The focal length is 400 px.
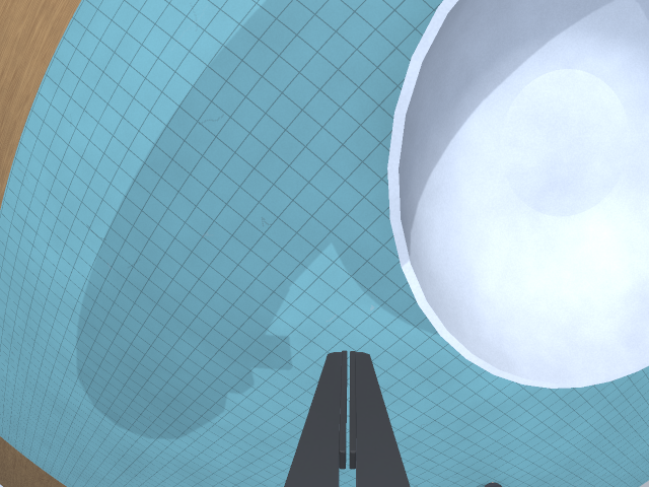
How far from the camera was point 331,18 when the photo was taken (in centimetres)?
14.5

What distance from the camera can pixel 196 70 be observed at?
0.523ft

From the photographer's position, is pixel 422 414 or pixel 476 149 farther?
pixel 422 414

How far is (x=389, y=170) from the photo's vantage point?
105 millimetres

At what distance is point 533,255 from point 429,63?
109mm

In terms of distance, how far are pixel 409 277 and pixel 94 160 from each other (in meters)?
0.17

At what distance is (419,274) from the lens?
0.12 meters

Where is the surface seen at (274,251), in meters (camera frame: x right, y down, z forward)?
(-0.025, 0.004, 0.194)

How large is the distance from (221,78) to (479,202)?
126 millimetres

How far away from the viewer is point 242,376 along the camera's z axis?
235 millimetres

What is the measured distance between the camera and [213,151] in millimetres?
175

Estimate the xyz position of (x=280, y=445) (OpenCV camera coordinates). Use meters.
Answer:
(-0.035, 0.148, 0.264)

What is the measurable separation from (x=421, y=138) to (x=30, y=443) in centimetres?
52.5

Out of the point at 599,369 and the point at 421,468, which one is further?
the point at 421,468

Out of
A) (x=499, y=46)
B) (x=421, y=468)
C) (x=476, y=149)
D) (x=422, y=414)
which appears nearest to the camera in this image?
(x=499, y=46)

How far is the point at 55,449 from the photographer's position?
334 mm

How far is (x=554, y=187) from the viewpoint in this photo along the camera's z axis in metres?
0.16

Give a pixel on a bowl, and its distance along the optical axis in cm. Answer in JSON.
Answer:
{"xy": [583, 178], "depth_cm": 15.6}
